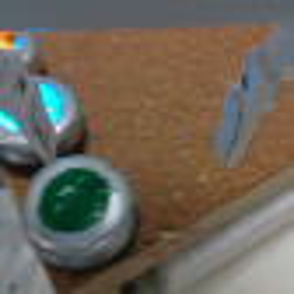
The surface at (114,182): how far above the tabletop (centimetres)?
Its height is 3.5 cm.

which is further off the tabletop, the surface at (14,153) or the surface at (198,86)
The surface at (14,153) is higher.

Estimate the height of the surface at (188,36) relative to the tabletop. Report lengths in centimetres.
Its height is 0.0 cm.

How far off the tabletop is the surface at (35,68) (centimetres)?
It's 2.3 cm up.

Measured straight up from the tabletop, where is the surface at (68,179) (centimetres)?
It's 4.1 cm up.

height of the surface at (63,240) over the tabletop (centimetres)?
Its height is 3.3 cm.

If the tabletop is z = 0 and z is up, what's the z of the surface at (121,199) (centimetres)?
Its height is 3.4 cm.

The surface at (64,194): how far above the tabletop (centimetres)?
Its height is 4.2 cm.

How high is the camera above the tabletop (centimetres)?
It's 23.3 cm up.

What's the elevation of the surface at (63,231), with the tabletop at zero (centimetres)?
Its height is 3.6 cm.

